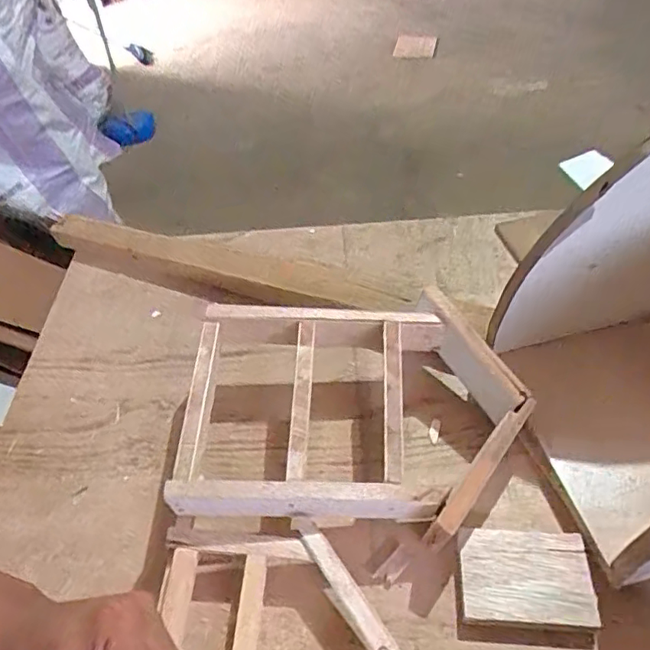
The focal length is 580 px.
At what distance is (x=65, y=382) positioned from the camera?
28.48 inches

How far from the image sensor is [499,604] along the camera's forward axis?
1.654 feet

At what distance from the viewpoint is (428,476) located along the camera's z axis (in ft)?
2.024

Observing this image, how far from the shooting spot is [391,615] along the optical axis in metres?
0.519

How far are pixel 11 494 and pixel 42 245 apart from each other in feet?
4.557

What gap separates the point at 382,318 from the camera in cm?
63.2

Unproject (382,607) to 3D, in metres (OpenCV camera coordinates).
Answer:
(0.053, 0.258, 0.526)

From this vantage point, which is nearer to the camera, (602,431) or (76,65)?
(602,431)

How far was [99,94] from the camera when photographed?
2.574 meters

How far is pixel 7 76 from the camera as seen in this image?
1.537m

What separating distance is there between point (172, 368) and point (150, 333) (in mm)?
81

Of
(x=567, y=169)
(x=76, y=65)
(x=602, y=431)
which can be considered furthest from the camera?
(x=76, y=65)

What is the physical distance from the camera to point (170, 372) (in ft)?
2.386

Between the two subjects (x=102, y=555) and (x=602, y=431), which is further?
(x=602, y=431)

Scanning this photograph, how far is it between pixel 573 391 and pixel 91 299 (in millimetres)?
673

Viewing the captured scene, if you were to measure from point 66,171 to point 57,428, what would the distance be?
141.9 centimetres

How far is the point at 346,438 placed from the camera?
25.06 inches

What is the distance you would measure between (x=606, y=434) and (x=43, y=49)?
7.856 ft

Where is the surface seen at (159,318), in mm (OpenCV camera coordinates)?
(-228, -9, 796)

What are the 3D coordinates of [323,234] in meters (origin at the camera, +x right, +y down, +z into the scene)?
(-0.003, -0.138, 0.877)

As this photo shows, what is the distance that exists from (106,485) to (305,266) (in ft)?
1.291

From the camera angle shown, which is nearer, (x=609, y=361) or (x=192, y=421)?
(x=192, y=421)

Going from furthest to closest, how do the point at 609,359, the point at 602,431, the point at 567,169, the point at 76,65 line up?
the point at 76,65 > the point at 567,169 > the point at 602,431 > the point at 609,359
